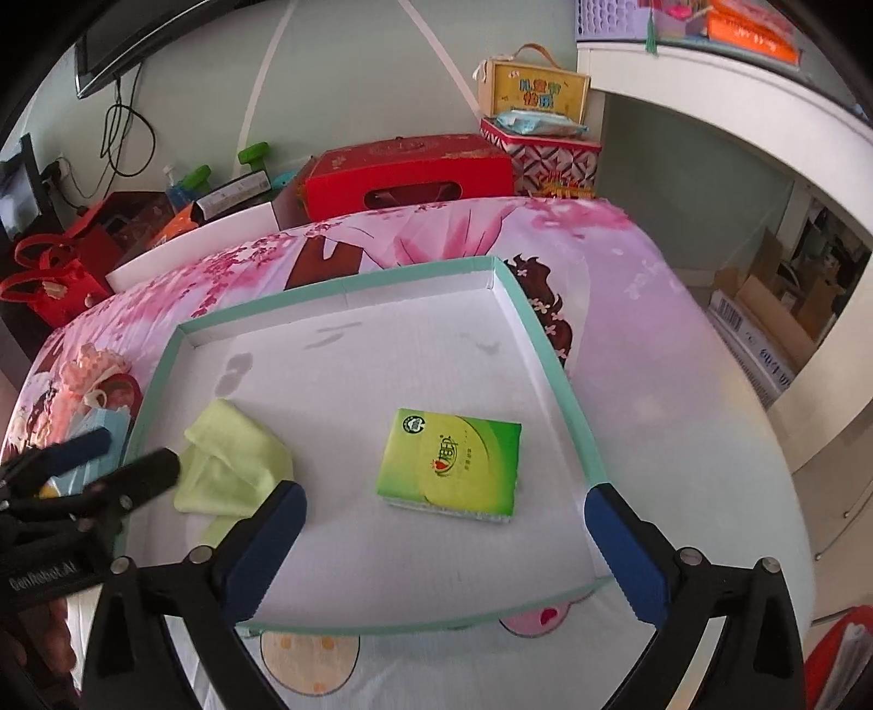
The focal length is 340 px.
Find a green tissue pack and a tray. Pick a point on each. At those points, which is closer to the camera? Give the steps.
Green tissue pack: at (450, 464), depth ~ 15.0 cm
Tray: at (443, 336), depth ~ 23.4 cm
Depths: 15.0 < 23.4
Closer: green tissue pack
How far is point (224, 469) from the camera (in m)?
0.17
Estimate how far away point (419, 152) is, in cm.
47.0
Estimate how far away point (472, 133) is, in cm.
58.5
